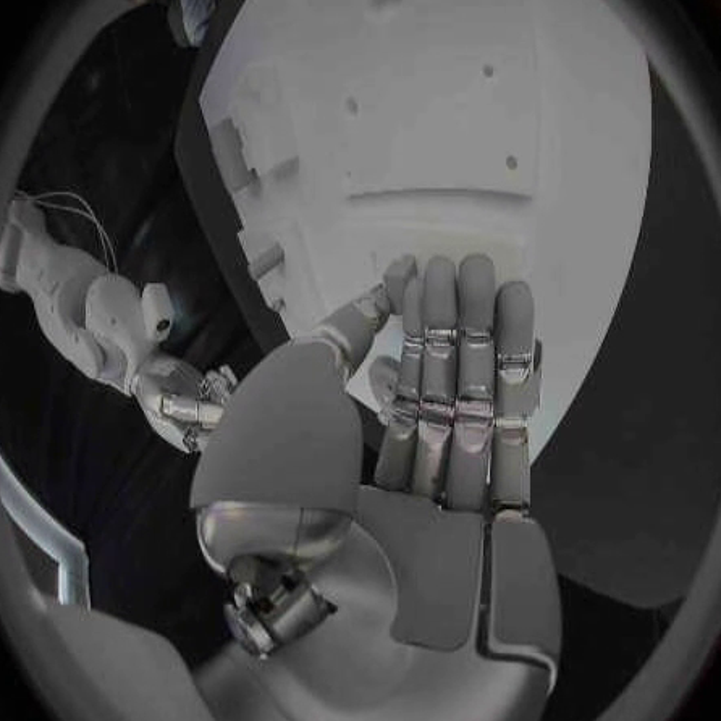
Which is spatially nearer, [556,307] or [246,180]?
[556,307]

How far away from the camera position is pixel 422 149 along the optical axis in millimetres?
81

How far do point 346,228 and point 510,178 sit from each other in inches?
4.10

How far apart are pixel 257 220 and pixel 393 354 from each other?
19.7 centimetres

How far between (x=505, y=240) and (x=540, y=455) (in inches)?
6.05

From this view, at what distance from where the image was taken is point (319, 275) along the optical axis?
7.91 inches

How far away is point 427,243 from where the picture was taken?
0.11 meters

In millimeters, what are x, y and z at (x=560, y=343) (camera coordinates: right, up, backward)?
(108, 8, -90)

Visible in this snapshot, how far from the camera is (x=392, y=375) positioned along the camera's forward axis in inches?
7.83

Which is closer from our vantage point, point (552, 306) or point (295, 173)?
point (552, 306)

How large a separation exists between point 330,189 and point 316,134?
3.2cm

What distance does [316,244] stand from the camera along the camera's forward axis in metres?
0.18

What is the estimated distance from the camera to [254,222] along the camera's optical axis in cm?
22.8

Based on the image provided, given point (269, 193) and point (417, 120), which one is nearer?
point (417, 120)

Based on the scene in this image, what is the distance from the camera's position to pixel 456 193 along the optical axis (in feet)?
0.29

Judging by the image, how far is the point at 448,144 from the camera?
73 millimetres

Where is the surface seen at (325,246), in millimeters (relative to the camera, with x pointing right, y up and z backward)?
(-29, 75, -172)
